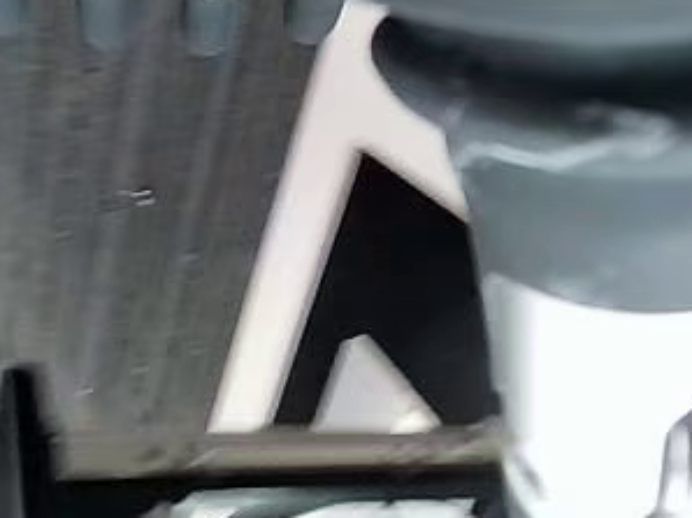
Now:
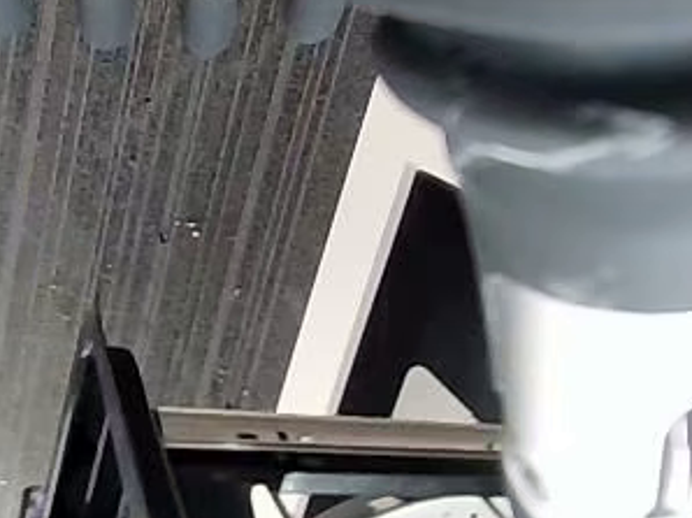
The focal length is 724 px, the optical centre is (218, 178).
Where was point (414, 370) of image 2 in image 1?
[357, 339]
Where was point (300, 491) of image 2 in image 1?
[202, 504]
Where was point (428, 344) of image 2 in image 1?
[371, 313]
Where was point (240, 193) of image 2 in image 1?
[193, 160]
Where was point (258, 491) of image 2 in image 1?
[155, 515]
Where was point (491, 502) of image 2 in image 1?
[396, 509]
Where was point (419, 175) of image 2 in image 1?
[368, 145]
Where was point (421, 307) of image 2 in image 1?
[366, 276]
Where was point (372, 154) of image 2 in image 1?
[326, 119]
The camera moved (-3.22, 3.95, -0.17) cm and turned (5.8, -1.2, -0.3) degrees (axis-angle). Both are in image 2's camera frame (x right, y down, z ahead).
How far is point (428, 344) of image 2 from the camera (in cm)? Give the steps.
Match in image 1: (371, 313)
Lens distortion: small
Corrected for the turn = (371, 313) rotated by (-5.8, 1.2, 0.3) degrees = (390, 392)
Parallax in y = 392 - 344 = 48 px
Pixels from centre = 392 - 178 = 214 px
Depth = (focal length * move down - pixels from centre * move ahead) / parallax = (724 * 3.95 - 214 * (-0.17)) / 48 = (2859.8 - (-36.38)) / 48 = 2896.18 / 48 = 60.3 cm
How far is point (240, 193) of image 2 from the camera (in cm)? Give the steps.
Match in image 1: (193, 160)
Lens distortion: small
Corrected for the turn = (193, 160) rotated by (-5.8, 1.2, 0.3) degrees = (208, 233)
Parallax in y = 233 - 193 = 40 px
Pixels from centre = 233 - 178 = 55 px
Depth = (focal length * move down - pixels from centre * move ahead) / parallax = (724 * 3.95 - 55 * (-0.17)) / 40 = (2859.8 - (-9.35)) / 40 = 2869.15 / 40 = 71.7 cm
